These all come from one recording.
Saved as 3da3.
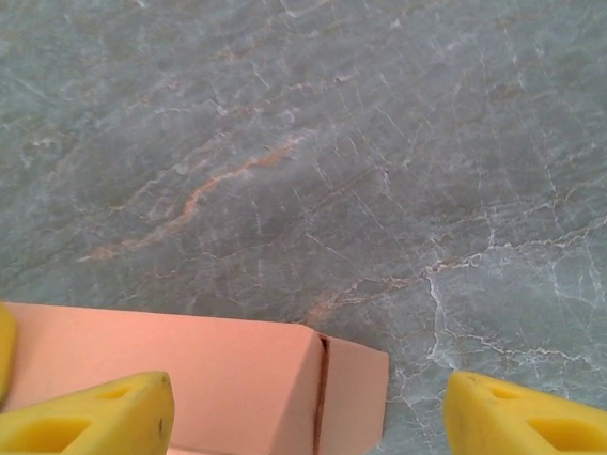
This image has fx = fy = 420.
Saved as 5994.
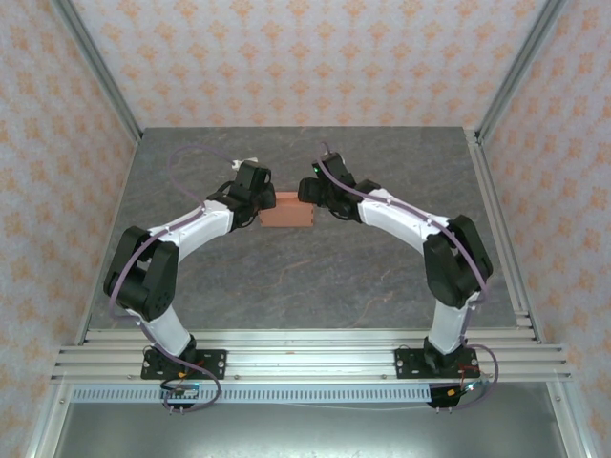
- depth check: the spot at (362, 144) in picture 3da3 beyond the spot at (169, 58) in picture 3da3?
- No.
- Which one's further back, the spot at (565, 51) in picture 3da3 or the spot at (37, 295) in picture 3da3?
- That would be the spot at (37, 295) in picture 3da3.
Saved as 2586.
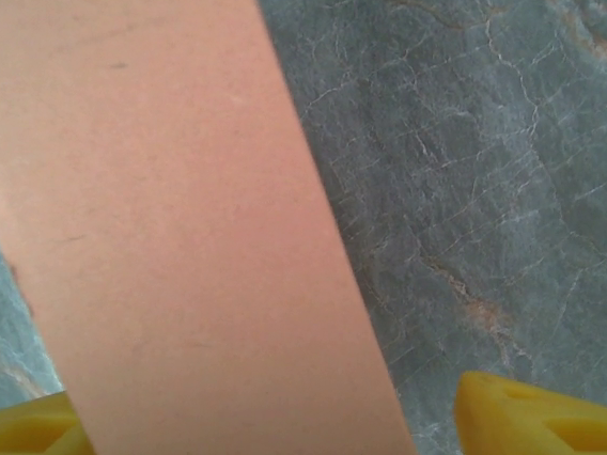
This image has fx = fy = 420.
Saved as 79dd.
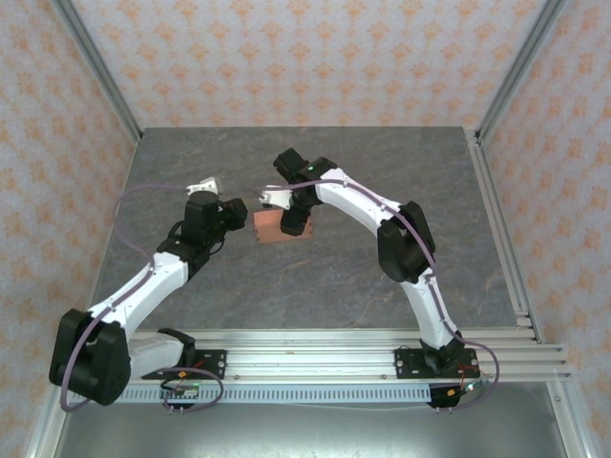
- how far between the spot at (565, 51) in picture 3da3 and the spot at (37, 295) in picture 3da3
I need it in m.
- About 0.371 m, straight-line.
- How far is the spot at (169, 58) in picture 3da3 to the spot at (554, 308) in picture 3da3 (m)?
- About 0.300 m apart.
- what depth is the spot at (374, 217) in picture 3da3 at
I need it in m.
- Its depth is about 0.227 m.
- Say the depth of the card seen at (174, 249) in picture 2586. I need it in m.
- The depth is 0.051 m.
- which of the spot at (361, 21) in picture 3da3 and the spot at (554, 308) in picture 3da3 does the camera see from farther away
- Probably the spot at (361, 21) in picture 3da3.
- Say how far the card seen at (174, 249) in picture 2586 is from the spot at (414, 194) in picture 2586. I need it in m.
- Best guess: 0.125 m.
